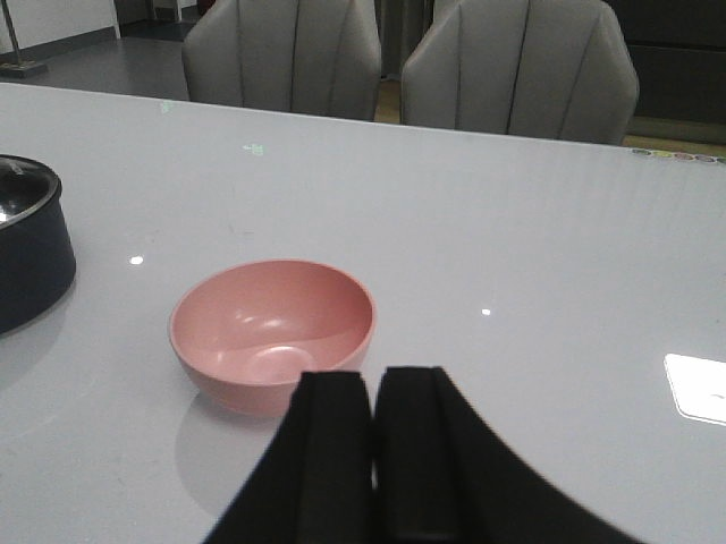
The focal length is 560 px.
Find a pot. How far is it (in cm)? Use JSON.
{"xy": [36, 252], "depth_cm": 42.3}
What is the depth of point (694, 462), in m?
0.35
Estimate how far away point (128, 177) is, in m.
0.68
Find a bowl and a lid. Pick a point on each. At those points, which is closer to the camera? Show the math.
Bowl: pixel (266, 322), depth ≈ 40.7 cm
Lid: pixel (28, 184), depth ≈ 50.4 cm
Comparison: 40.7 < 50.4
Answer: bowl
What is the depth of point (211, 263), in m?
0.53
